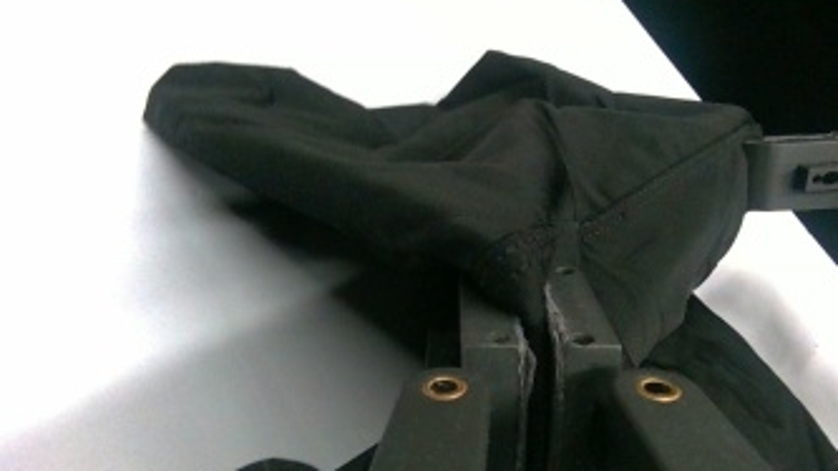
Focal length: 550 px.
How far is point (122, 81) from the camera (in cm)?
14.8
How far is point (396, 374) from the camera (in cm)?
14.9
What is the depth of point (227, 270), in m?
0.137
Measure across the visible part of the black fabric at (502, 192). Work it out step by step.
Actual span: about 18.1 cm
Edges: (146, 110), (727, 244)
Span in pixels = sqrt((727 - 146)^2 + (244 - 110)^2) = 596 px
